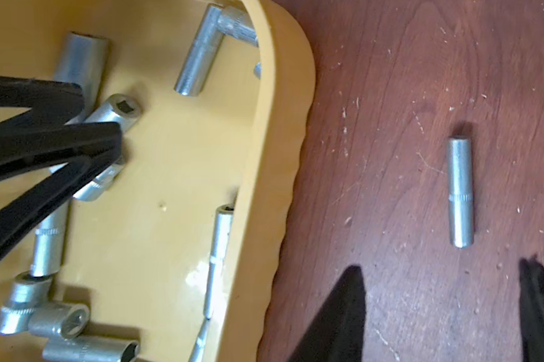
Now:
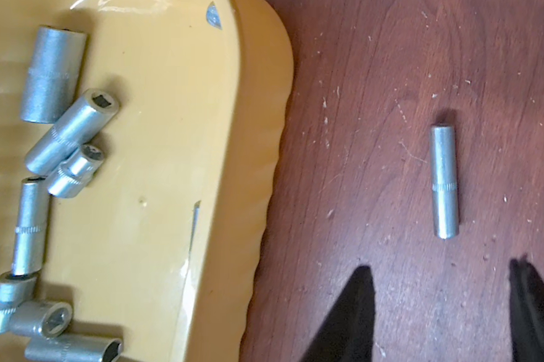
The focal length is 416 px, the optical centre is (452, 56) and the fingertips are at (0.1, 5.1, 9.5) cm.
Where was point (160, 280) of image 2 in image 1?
[178, 283]
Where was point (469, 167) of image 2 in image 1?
[484, 178]
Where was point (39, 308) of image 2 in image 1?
[57, 309]
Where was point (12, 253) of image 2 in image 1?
[31, 255]
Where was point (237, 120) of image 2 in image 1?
[270, 131]
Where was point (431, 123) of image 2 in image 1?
[448, 135]
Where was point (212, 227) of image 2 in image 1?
[245, 235]
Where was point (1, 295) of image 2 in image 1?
[18, 295]
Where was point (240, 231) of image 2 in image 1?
[265, 238]
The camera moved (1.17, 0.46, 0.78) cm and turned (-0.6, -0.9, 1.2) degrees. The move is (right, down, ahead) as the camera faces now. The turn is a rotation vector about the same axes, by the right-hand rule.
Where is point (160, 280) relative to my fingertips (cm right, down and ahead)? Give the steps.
Match in image 1: (178, 283)
Lens distortion: small
Corrected for the turn = (178, 283) rotated by (0.6, 0.9, -1.2) degrees = (193, 281)
Shift in x = 193 - 160 = 33 px
Pixels from centre = 193 - 452 = -259 px
Depth = (focal length * move right - pixels from centre * move ahead) / shift = (416 * 1.17 - (-259) * 0.78) / 33 = (486.72 - (-202.02)) / 33 = 688.74 / 33 = 20.9 cm
Right of the camera ≈ -14.6 cm
Down from the camera ≈ 10.5 cm
Offset = (right, down, depth) - fingertips = (-14.6, 10.5, 20.9) - (0.1, 5.1, 9.5) = (-14.7, 5.4, 11.4) cm
Between the fingers? no
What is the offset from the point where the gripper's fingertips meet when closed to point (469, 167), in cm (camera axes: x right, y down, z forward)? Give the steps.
Match in image 1: (484, 178)
Lens distortion: small
Corrected for the turn = (484, 178) rotated by (0.6, 0.9, -1.2) degrees = (493, 173)
Shift in x = 493 - 469 = 24 px
Pixels from centre = 493 - 452 = 41 px
Depth = (focal length * move right - pixels from centre * move ahead) / shift = (416 * 1.17 - 41 * 0.78) / 24 = (486.72 - 31.98) / 24 = 454.74 / 24 = 18.9 cm
Right of the camera ≈ 0.8 cm
Down from the camera ≈ 4.7 cm
Offset = (right, down, depth) - fingertips = (0.8, 4.7, 18.9) - (0.1, 5.1, 9.5) = (0.7, -0.4, 9.4) cm
Between the fingers? no
